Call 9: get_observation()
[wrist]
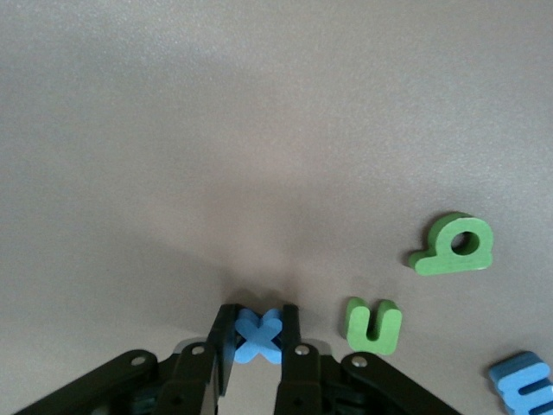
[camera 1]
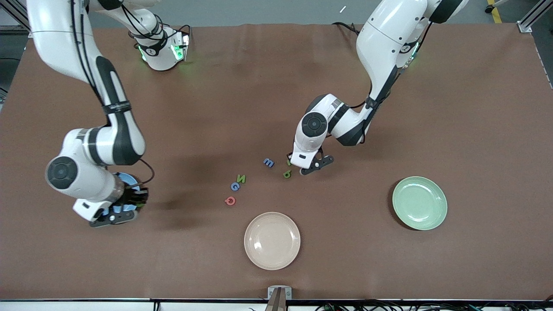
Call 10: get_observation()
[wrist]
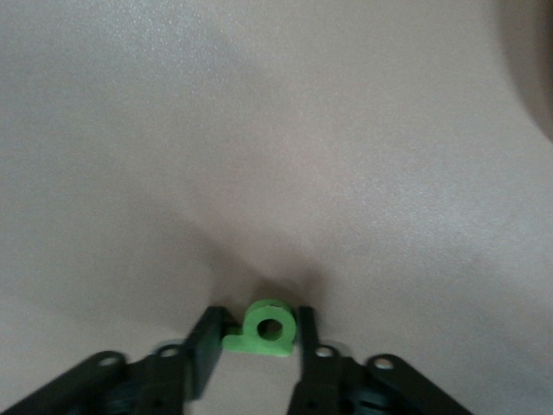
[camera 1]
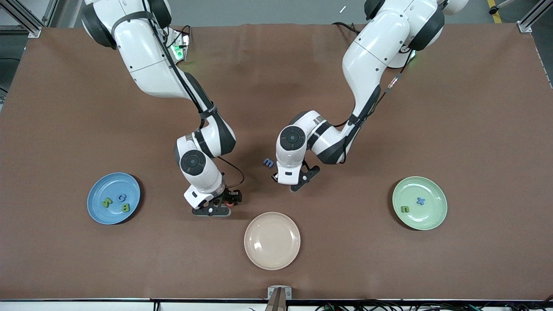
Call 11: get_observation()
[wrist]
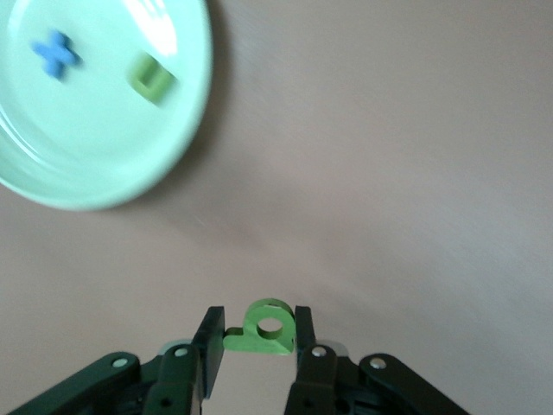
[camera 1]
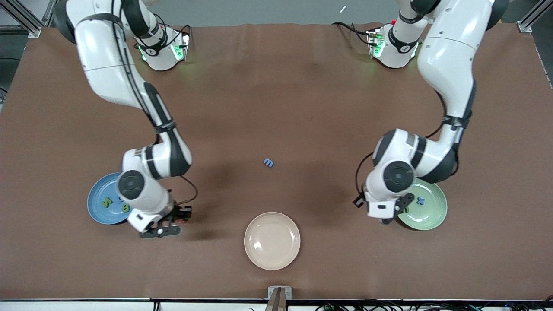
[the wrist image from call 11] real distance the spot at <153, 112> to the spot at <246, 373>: 20.3 centimeters
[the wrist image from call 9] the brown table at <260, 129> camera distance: 13.6 centimeters
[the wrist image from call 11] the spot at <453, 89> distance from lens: 20.1 centimeters
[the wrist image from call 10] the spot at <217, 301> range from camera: 15.4 centimeters
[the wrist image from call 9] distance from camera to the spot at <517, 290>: 15.1 centimeters
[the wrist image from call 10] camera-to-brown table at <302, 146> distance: 14.2 centimeters
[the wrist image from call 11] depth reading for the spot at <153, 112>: 22.5 centimeters
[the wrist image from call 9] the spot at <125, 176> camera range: 14.1 centimeters
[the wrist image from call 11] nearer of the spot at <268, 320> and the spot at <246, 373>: the spot at <268, 320>
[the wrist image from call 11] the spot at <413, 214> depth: 21.8 centimeters
